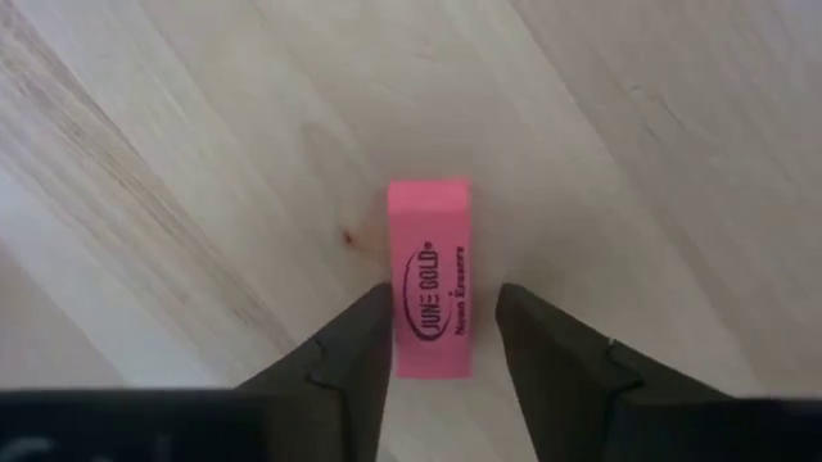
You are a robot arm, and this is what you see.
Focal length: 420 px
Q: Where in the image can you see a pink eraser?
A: 430,295
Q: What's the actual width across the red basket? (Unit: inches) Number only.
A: no red basket in this image
